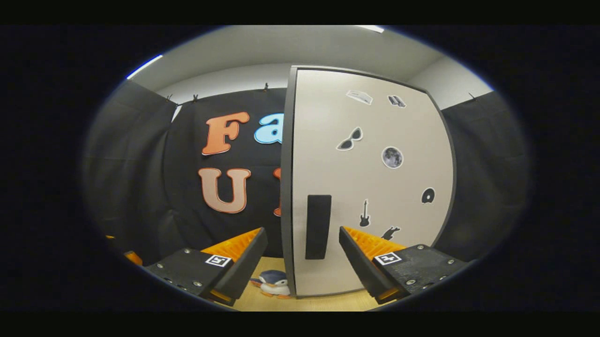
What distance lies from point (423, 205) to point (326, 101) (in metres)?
0.306

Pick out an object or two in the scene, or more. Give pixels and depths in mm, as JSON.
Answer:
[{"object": "cabinet door", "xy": [375, 187], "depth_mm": 229}]

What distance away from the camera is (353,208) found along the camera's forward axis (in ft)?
0.746

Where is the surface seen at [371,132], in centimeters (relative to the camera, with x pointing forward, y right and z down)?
(23.5, 12.3, -8.0)

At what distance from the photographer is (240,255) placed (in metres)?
0.086

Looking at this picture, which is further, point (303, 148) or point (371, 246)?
point (303, 148)

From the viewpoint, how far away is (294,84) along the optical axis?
0.788 ft

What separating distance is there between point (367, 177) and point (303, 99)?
189mm

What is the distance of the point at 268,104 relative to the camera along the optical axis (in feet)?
2.708

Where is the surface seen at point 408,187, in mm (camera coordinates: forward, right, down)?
(229, 205, 34)

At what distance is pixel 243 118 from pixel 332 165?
0.758 metres

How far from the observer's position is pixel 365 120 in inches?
9.30

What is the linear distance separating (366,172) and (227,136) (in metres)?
0.778

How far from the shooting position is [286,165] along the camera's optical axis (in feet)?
0.747

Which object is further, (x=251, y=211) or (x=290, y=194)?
(x=251, y=211)

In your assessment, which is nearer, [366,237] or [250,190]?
[366,237]

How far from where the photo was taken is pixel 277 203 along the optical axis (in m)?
0.784

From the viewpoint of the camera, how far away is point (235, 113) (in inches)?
30.12
